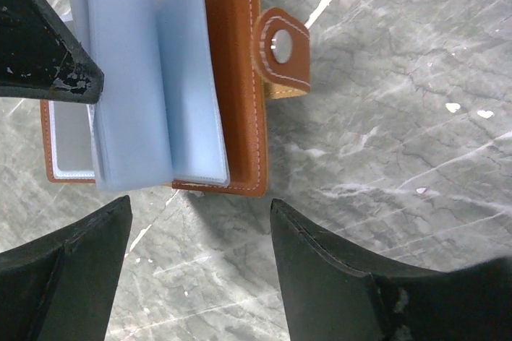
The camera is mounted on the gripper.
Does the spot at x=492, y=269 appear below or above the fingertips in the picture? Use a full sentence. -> In the picture, the spot at x=492, y=269 is below the fingertips.
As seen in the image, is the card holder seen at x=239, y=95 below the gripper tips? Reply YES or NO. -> NO.
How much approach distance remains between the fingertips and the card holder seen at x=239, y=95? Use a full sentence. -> To be level with the card holder seen at x=239, y=95, the gripper must still advance 2.4 cm.
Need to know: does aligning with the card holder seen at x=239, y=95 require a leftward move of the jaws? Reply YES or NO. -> NO
